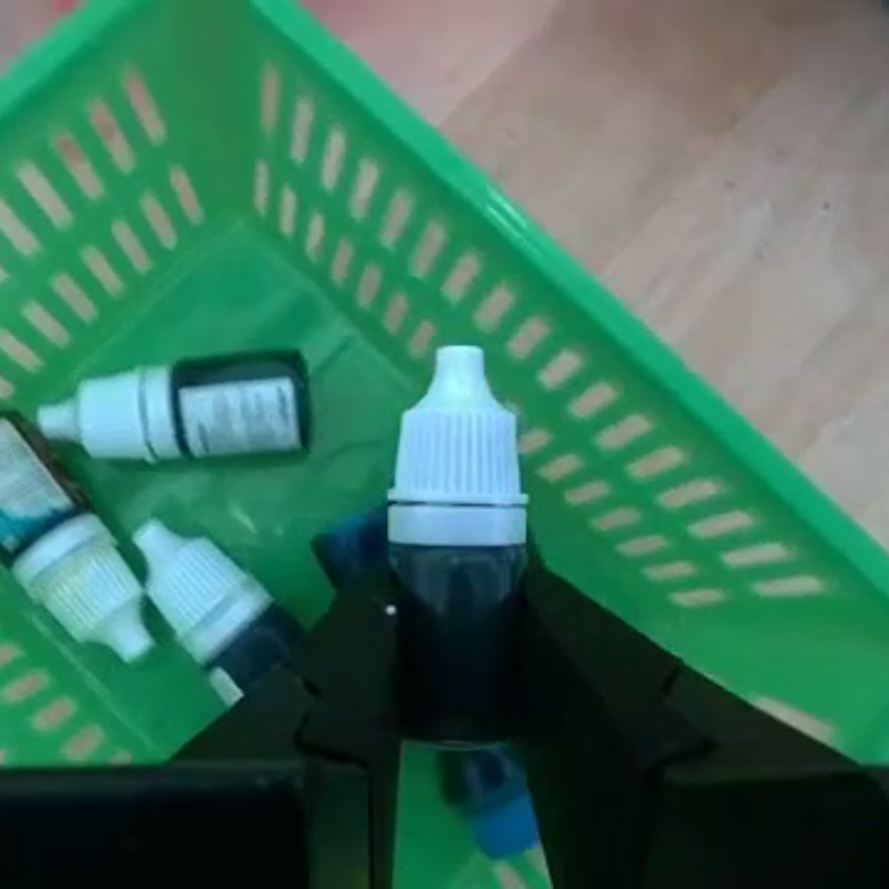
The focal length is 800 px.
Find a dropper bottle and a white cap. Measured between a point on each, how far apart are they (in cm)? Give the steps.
Dropper bottle: pixel (458, 502), depth ≈ 9.5 cm
White cap: pixel (75, 576), depth ≈ 13.6 cm
Gap in the image plane ≈ 6.3 cm
Depth gap = 13.6 - 9.5 = 4.1 cm
Distance = √(gap in the image plane² + depth gap²) = √(6.3² + 4.1²) = 7.5 cm
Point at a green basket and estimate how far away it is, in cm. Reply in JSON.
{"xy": [183, 198], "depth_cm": 15.2}
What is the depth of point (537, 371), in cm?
13.1
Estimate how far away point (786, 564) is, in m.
0.121
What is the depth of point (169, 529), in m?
0.155
